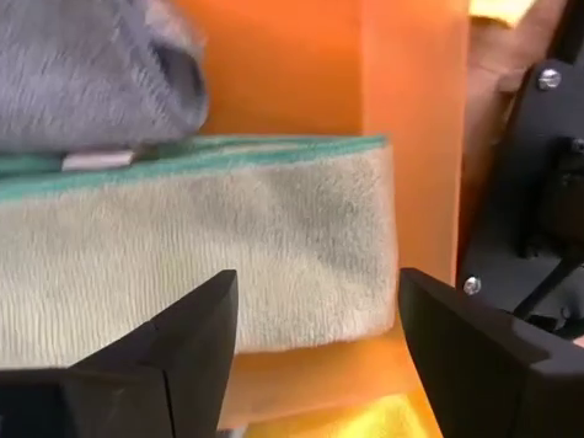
* **gripper nearer the grey-blue towel at (33, 69) vs the folded pale green towel at (132, 255):** The folded pale green towel.
